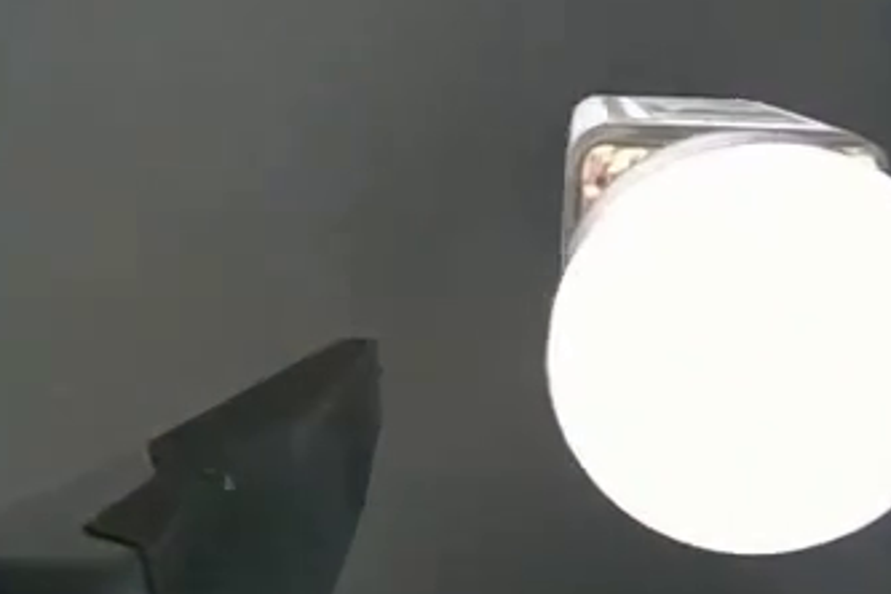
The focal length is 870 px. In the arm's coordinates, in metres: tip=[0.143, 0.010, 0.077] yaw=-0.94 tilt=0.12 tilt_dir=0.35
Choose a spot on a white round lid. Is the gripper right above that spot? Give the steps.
White round lid: at (761, 343)
Going straight down, the gripper lands at: (651, 374)
Offset right in the picture: about 0.006 m
Offset up in the picture: about 0.014 m
Picture right, in the arm's axes = (cos(yaw), sin(yaw)) = (cos(-0.94), sin(-0.94)) = (0.590, -0.808)
Picture up, in the arm's axes = (-sin(yaw), cos(yaw)) = (0.808, 0.590)
Move = offset right * picture right + offset up * picture up = 0.006 * (0.590, -0.808) + 0.014 * (0.808, 0.590) = (0.015, 0.003) m
Target = tip + move = (0.143, 0.010) + (0.015, 0.003) = (0.158, 0.013) m
Distance to move = sqrt(0.015^2 + 0.003^2) = 0.015 m
Lined up (within 0.02 m)? 0.015 < 0.02, so yes
